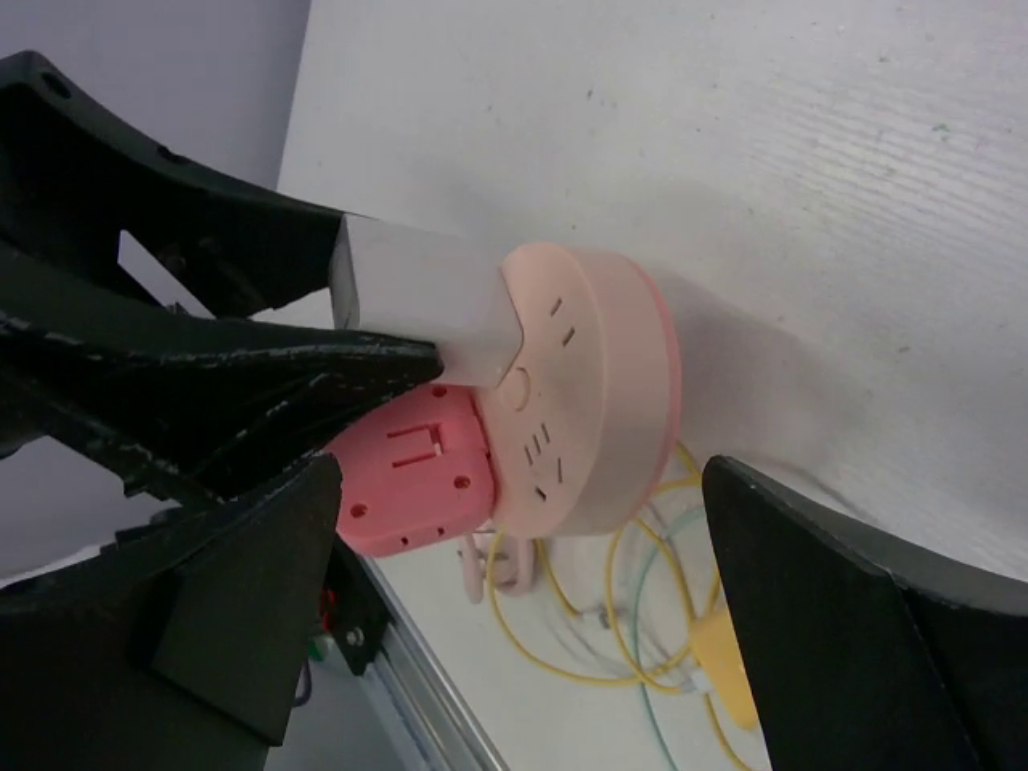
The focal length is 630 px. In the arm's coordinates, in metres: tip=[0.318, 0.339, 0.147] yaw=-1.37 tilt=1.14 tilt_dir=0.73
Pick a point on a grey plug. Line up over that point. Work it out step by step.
Grey plug: pixel (410, 289)
Spot straight below the gripper: (621, 462)
Gap right in the image: about -0.061 m
Gap up in the image: about 0.052 m
Image right, in the arm's axes = (cos(yaw), sin(yaw)) = (cos(-1.37), sin(-1.37)) = (0.199, -0.980)
Image up, in the arm's axes = (-sin(yaw), cos(yaw)) = (0.980, 0.199)
Move = gap right * image right + gap up * image up = -0.061 * (0.199, -0.980) + 0.052 * (0.980, 0.199) = (0.039, 0.070) m
New position = tip + move = (0.318, 0.339) + (0.039, 0.070) = (0.357, 0.409) m
Distance to move = sqrt(0.039^2 + 0.070^2) = 0.080 m
Lined up to begin with (within 0.02 m)? 0.080 >= 0.02, so no
